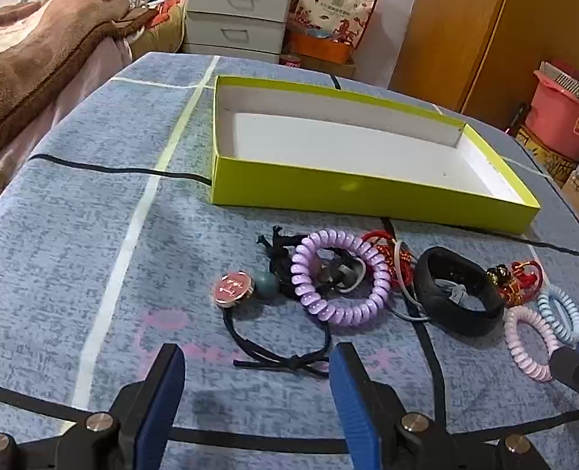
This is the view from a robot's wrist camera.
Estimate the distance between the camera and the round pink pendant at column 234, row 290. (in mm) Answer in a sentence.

The estimated depth of the round pink pendant at column 234, row 290 from the camera is 167 millimetres.

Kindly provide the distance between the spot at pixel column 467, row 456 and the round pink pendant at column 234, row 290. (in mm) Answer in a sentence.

Between the spot at pixel column 467, row 456 and the round pink pendant at column 234, row 290, the distance is 124 millimetres.

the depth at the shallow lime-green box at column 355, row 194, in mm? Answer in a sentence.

The photo places the shallow lime-green box at column 355, row 194 at a depth of 227 millimetres.

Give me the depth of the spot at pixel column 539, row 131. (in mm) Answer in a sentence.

The range from the camera to the spot at pixel column 539, row 131 is 958 millimetres.

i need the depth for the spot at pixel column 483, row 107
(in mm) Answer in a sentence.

From the viewpoint of this photo, the spot at pixel column 483, row 107 is 1056 millimetres away.

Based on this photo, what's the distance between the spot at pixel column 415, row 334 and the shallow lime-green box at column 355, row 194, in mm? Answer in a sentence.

The distance of the spot at pixel column 415, row 334 from the shallow lime-green box at column 355, row 194 is about 94 millimetres.

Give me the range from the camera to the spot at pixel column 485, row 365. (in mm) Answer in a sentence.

Along the camera's viewing axis, the spot at pixel column 485, row 365 is 170 millimetres out.

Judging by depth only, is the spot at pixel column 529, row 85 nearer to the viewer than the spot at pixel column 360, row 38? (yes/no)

Yes

